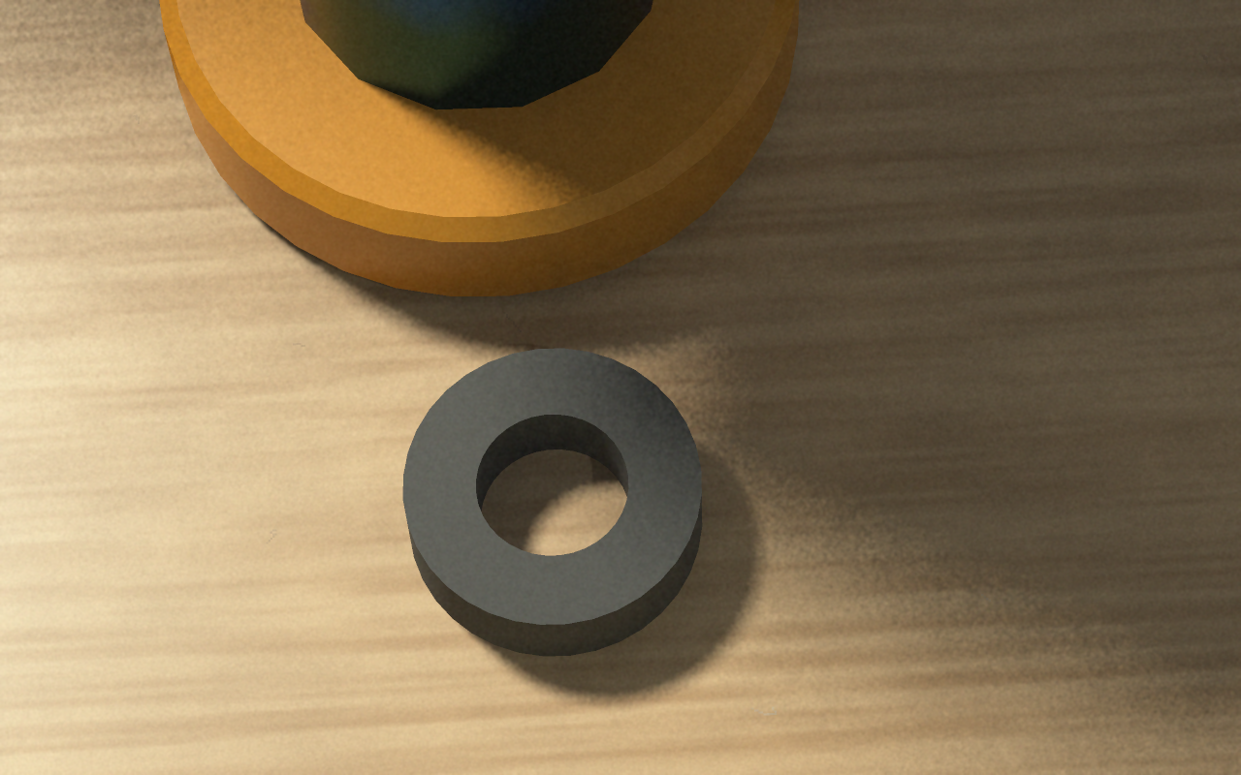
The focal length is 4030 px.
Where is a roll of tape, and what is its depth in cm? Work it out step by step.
Position in the image: (520, 425)
Endpoints: (552, 349), (552, 655)
Size in pixels = 655 - 349 = 306 px
Physical size ≈ 6.5 cm
Distance from the camera = focal length × physical size / size in pixels = 4030 × 6.5 / 306 = 85.6 cm
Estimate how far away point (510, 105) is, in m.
0.859
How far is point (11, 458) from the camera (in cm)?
86.8
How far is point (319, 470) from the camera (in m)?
0.865
